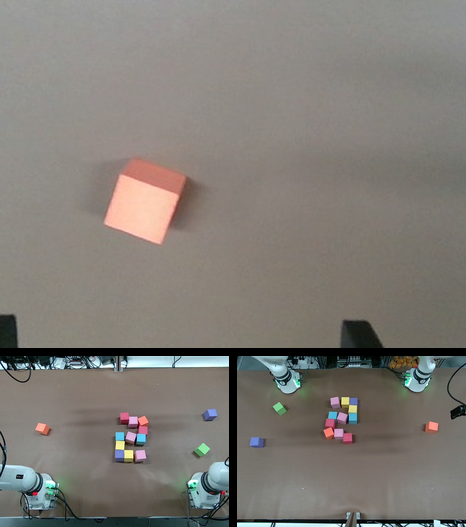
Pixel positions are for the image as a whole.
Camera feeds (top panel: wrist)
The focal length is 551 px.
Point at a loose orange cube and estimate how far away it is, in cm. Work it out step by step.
Location: (145, 201)
Endpoints: (132, 235), (158, 165)
Size in the image = √((158 - 132)² + (235 - 165)²) = 75 px
Real size ≈ 8.0 cm
Depth = focal length · real size / size in the image = 551 · 8.0 / 75 = 58.8 cm
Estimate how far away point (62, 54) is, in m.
0.580
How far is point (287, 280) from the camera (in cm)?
63.6
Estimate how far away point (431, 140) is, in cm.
57.8
